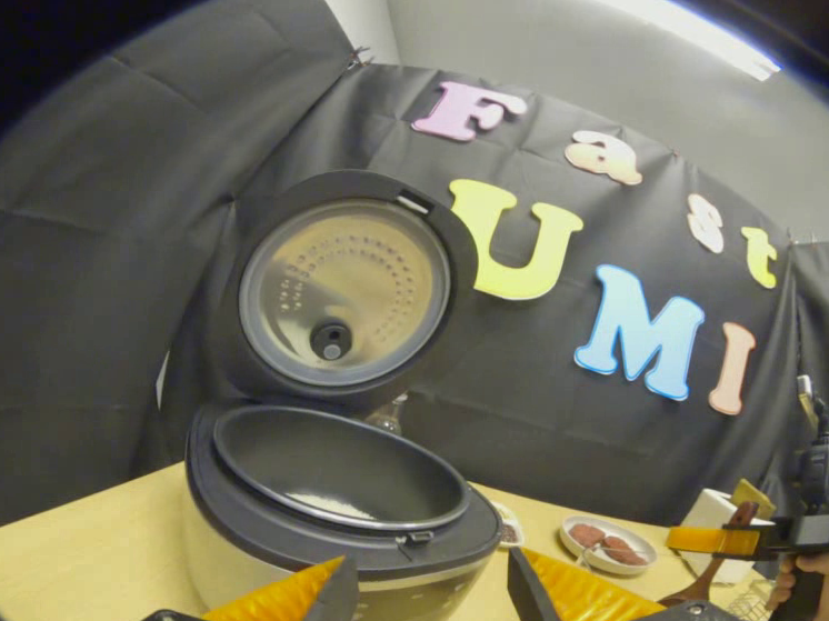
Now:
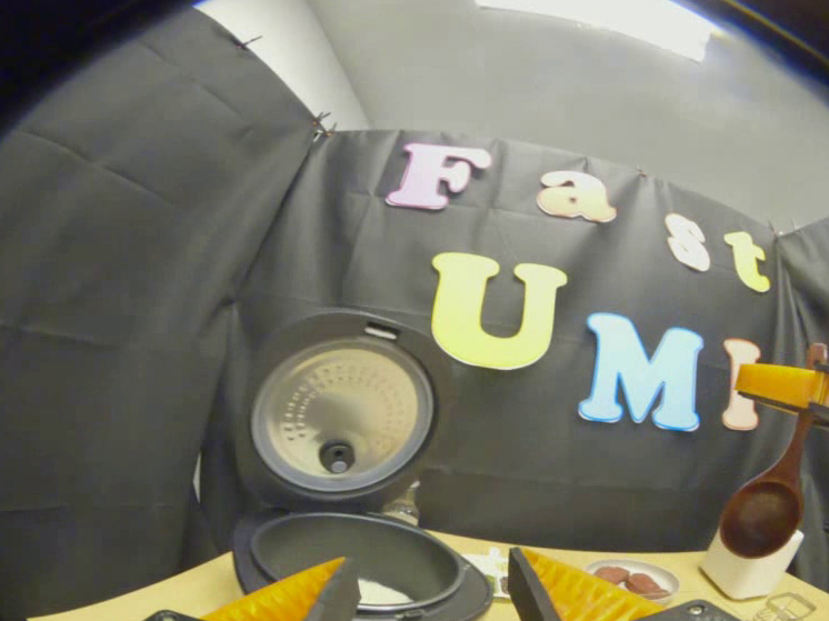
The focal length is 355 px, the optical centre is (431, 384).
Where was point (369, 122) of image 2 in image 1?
[403, 62]
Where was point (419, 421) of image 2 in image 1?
[428, 316]
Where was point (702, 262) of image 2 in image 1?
[716, 245]
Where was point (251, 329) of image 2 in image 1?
[246, 227]
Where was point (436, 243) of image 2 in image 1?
[455, 170]
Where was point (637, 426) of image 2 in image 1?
[628, 383]
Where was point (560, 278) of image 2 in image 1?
[577, 223]
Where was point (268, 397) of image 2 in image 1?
[265, 258]
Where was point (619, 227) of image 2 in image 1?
[642, 193]
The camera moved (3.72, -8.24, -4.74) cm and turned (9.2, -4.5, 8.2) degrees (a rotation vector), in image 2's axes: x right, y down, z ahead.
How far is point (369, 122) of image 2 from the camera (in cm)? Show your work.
In image 1: (403, 62)
Lens distortion: too large to triangulate
Estimated depth: about 228.7 cm
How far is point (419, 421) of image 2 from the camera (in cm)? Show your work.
In image 1: (428, 316)
Lens distortion: too large to triangulate
Estimated depth: about 48.0 cm
